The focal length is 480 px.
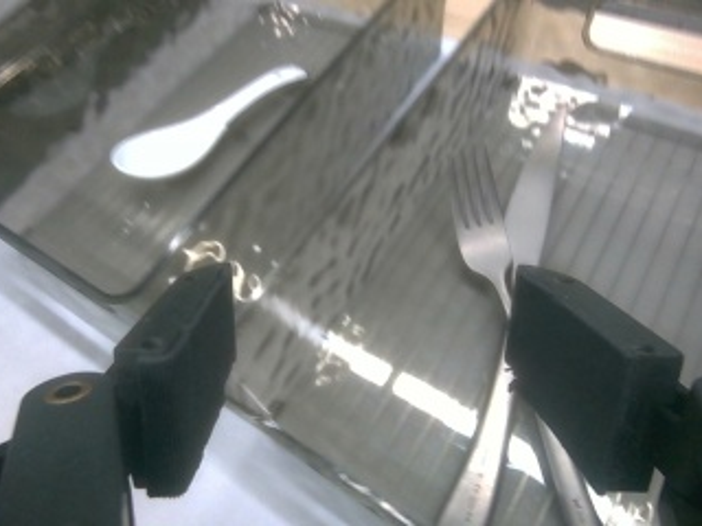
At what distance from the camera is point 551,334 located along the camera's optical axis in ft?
0.28

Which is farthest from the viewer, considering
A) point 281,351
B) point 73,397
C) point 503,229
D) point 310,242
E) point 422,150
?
point 503,229

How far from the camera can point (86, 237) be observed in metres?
0.27

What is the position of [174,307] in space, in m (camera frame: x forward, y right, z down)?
(0.080, -0.030, 0.008)

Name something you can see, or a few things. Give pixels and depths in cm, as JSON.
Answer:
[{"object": "metal fork", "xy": [477, 235], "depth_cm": 24.5}, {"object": "white spoon", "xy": [194, 121], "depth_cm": 28.4}]

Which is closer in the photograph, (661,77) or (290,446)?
(290,446)

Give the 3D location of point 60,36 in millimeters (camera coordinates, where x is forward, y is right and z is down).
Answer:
(252, -159, -125)

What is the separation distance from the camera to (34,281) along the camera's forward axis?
255 mm

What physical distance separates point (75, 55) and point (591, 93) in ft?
0.97

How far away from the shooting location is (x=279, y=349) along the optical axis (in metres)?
0.18

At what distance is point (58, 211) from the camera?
277 millimetres

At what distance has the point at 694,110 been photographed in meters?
0.27

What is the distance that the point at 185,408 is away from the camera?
0.230 ft

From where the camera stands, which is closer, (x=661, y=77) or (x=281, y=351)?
(x=281, y=351)

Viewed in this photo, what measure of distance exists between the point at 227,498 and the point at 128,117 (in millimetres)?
237

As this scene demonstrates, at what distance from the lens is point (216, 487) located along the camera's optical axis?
19.6 centimetres

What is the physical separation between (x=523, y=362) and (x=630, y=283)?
0.16 meters

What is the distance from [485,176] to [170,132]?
0.18 meters
